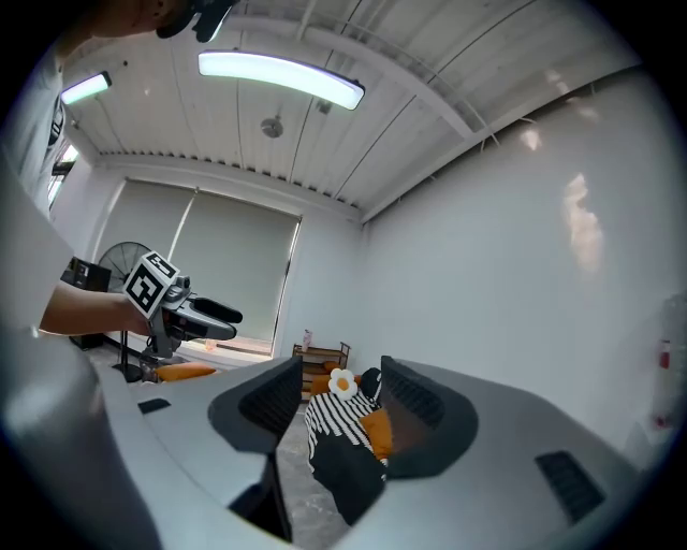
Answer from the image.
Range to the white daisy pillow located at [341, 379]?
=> I'd estimate 1.46 meters.
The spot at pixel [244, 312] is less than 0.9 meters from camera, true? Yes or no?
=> no
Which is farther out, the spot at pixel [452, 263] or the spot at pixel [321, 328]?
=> Looks like the spot at pixel [321, 328].
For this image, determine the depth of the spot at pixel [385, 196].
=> Close to 2.04 meters.
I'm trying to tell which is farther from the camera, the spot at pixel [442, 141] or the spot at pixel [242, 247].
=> The spot at pixel [242, 247] is deeper.
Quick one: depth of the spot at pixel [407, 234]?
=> That's 1.74 meters.
